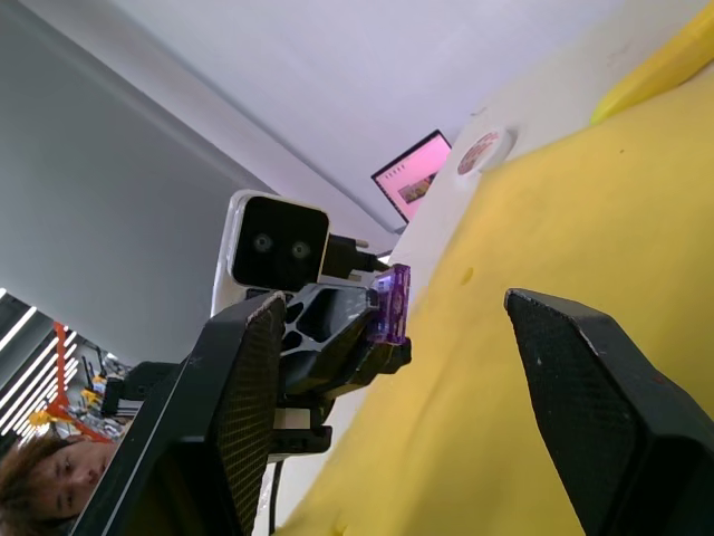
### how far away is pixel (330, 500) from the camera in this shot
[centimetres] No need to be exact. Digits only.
38

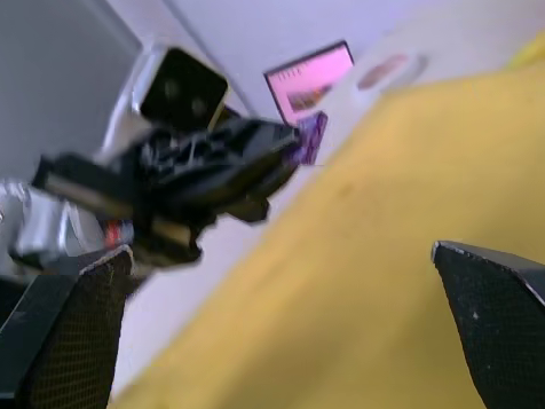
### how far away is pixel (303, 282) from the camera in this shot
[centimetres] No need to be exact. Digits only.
36

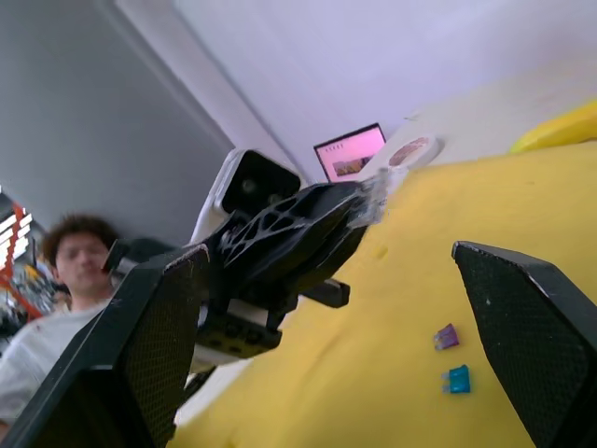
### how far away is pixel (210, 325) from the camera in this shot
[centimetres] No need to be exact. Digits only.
15

